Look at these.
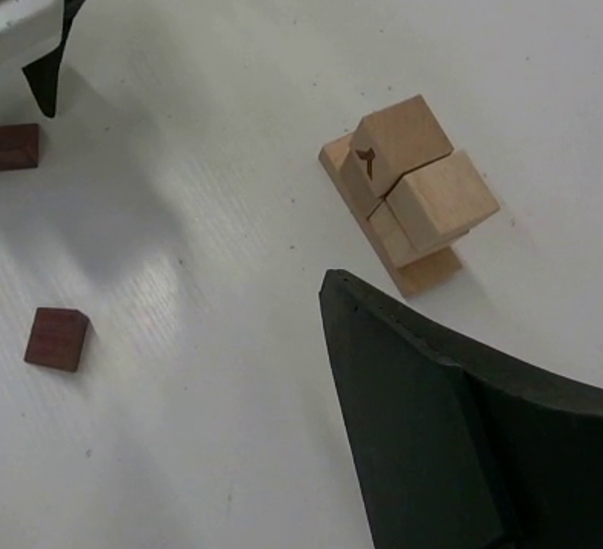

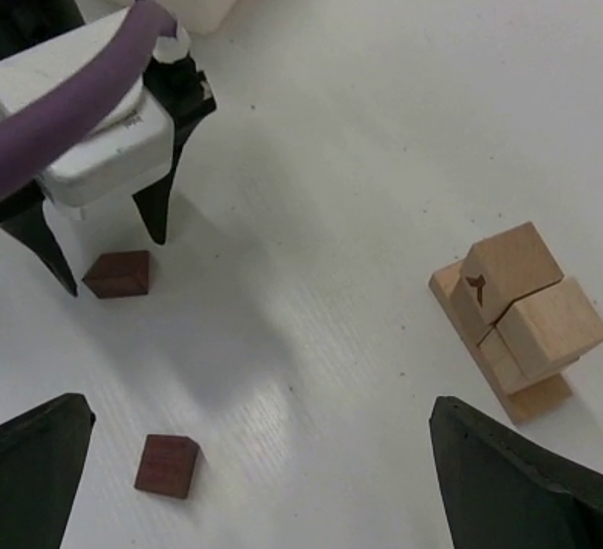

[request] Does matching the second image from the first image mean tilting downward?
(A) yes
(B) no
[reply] (B)
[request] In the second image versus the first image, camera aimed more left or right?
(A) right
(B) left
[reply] (B)
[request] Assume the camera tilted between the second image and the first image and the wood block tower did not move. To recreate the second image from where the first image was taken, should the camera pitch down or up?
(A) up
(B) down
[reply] (A)
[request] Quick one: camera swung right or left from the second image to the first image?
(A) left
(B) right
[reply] (B)
